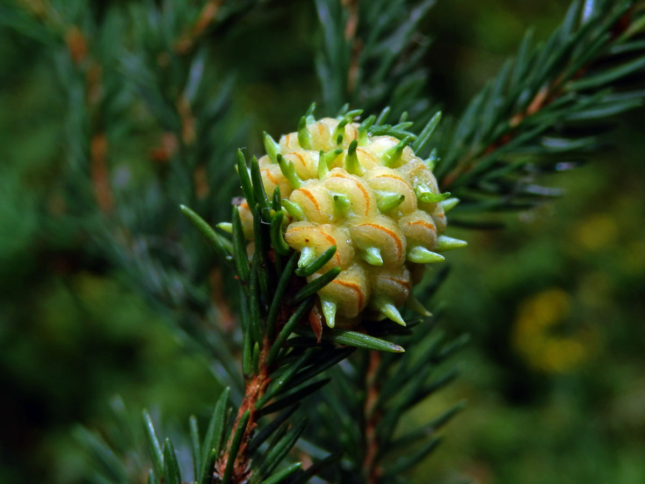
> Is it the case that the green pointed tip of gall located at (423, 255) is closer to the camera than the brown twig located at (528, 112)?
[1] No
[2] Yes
[2]
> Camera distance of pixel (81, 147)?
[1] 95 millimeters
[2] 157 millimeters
[2]
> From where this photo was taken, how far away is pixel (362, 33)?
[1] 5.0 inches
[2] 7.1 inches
[1]
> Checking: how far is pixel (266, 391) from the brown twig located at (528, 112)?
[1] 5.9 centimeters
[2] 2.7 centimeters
[1]
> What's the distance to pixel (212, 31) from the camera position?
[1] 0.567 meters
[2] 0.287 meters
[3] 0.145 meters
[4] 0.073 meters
[3]
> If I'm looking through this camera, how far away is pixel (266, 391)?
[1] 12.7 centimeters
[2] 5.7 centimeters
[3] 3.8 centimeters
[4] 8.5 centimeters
[4]
